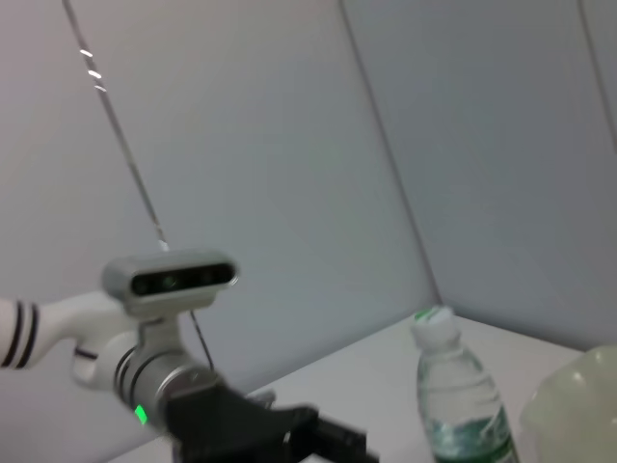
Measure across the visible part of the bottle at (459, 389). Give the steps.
Real size ≈ 5.4 cm
Edges: (418, 401), (492, 380)
Apparent size = √((492 − 418)² + (401 − 380)²) = 77 px
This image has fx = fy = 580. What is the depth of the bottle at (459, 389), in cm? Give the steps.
Distance from the camera = focal length × real size ÷ apparent size = 580 × 5.4 ÷ 77 = 40.7 cm
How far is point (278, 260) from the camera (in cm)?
87.1
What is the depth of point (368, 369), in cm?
79.8
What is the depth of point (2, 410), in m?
0.738
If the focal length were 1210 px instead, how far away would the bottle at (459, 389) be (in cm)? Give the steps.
Distance from the camera = focal length × real size ÷ apparent size = 1210 × 5.4 ÷ 77 = 84.9 cm
